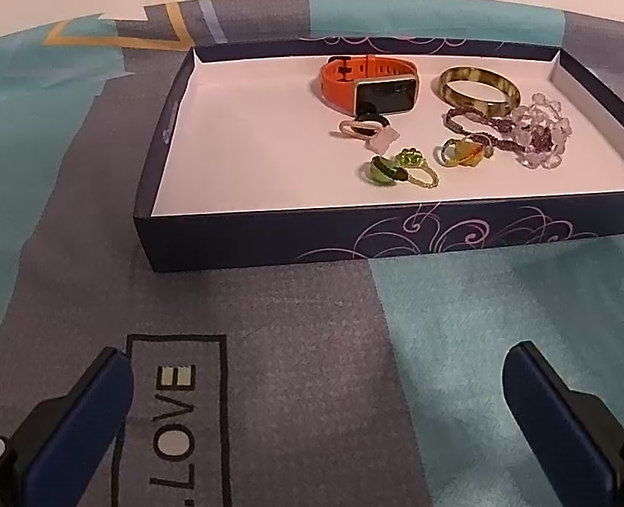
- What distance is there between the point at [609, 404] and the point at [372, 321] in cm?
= 10.4
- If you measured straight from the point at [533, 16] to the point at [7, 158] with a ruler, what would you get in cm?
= 46.6
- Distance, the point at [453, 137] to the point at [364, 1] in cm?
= 19.0
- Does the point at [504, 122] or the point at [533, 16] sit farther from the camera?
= point at [533, 16]
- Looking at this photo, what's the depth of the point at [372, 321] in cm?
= 18.0
